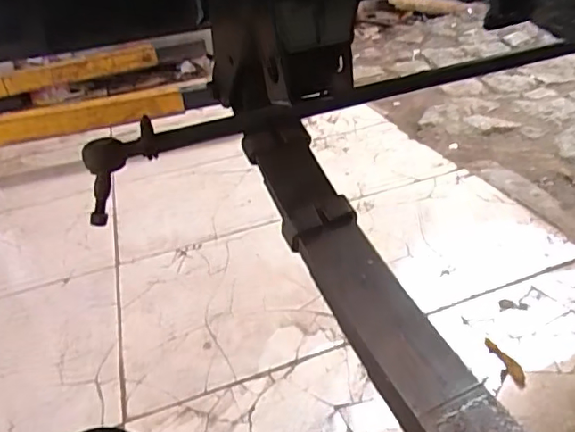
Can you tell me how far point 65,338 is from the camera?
890 millimetres

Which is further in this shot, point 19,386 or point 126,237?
point 126,237

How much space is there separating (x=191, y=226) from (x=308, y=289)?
1.084 feet

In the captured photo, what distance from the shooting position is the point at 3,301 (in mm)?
994

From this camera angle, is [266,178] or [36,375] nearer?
[266,178]

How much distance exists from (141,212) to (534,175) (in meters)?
0.850

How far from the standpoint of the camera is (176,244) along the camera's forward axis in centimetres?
108.1

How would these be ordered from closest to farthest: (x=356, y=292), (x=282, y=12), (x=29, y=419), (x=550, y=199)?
(x=282, y=12) → (x=356, y=292) → (x=29, y=419) → (x=550, y=199)

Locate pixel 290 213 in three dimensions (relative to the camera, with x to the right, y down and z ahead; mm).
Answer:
(4, -3, 545)

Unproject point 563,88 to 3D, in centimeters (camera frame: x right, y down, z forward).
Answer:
(79.6, -36.5, 147.8)

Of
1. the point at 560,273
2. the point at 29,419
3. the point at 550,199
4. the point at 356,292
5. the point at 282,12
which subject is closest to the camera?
the point at 282,12

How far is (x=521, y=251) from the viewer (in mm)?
922

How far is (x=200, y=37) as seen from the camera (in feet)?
5.899

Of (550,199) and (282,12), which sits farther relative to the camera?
(550,199)

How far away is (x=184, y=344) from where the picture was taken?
2.798 ft

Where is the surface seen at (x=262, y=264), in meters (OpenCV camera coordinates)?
(-0.043, 0.086, 0.997)

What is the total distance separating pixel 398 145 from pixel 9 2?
97.8cm

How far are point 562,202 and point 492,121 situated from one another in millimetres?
391

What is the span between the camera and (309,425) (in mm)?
709

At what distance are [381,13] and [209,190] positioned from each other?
1.288 m

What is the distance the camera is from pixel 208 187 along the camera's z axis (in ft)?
4.098

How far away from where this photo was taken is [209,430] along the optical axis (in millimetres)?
726
